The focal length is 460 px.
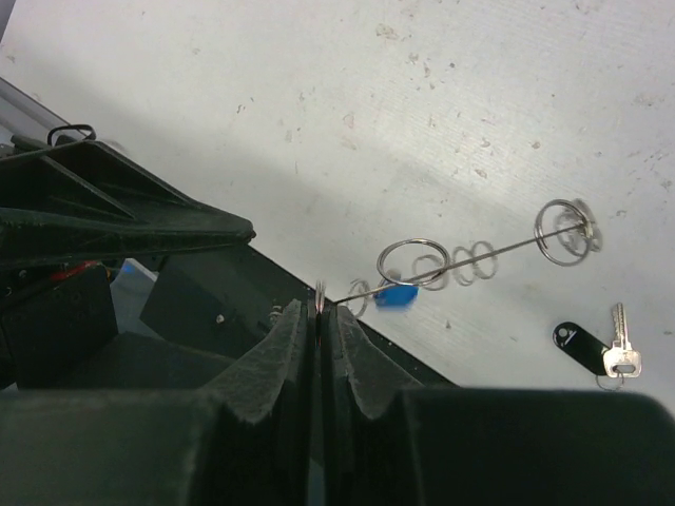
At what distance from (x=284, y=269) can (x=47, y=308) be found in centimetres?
25.6

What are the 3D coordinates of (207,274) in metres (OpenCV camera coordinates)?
(-0.129, 0.021, 0.451)

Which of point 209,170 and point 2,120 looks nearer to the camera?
point 209,170

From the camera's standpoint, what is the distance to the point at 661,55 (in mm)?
325

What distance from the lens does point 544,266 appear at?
0.351 m

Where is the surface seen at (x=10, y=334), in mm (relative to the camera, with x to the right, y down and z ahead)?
(-123, 31, 167)

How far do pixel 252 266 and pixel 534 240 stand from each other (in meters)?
0.246

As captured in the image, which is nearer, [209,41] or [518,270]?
[518,270]

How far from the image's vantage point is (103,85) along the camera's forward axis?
0.501 metres

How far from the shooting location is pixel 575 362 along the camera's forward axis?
0.344 metres

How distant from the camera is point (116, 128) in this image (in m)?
0.494

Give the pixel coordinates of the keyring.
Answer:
(413, 263)

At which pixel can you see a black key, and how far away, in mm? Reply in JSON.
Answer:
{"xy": [578, 345], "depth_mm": 340}

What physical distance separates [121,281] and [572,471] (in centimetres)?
52.2

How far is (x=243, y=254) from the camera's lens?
1.438 ft

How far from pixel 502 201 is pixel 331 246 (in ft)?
0.482

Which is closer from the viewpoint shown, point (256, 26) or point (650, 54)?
point (650, 54)

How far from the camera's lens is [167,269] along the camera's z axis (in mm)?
468

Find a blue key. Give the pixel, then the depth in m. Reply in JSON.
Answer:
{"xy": [396, 297], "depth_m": 0.390}

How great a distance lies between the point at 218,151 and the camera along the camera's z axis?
0.449 meters
